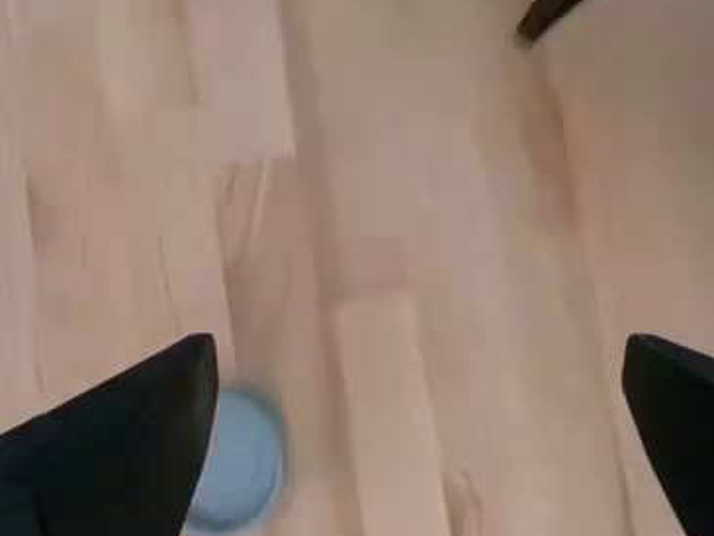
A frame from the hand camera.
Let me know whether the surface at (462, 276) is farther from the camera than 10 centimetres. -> Yes
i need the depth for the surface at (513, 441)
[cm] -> Approximately 31.8 centimetres
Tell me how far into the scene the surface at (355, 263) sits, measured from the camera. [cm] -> Approximately 32.2 centimetres
